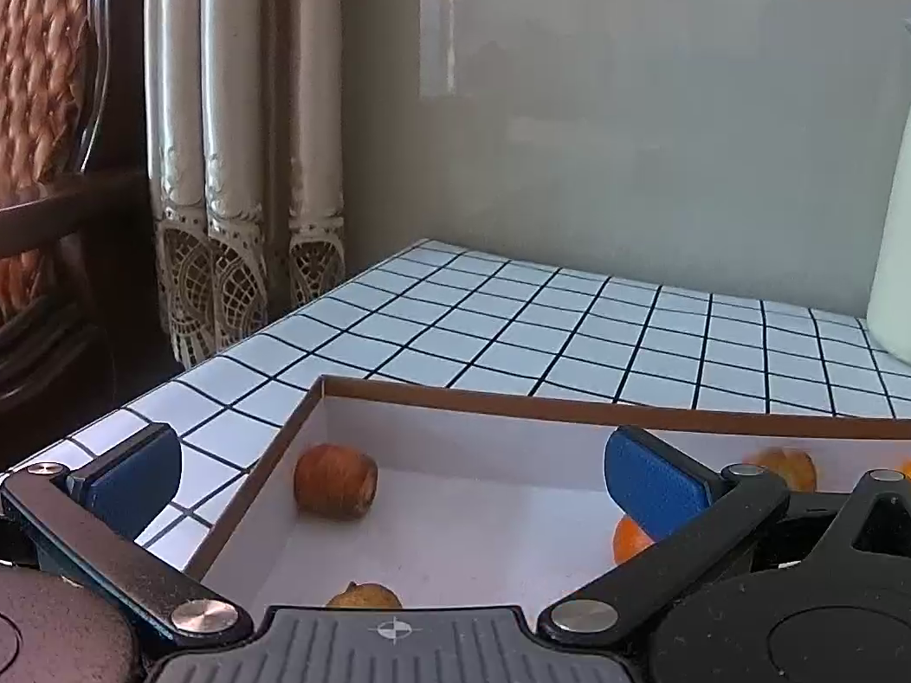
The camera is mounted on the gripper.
Operator: I need to know whether the tan-brown round fruit seen at (335, 479) is narrow enough for fingers that open to 4.8 cm. Is it? Reply YES or NO.
Robot: YES.
Operator: For the tan-brown round fruit seen at (335, 479) to end up at the shallow box seen at (494, 506), does it shift right or left?
Robot: Right.
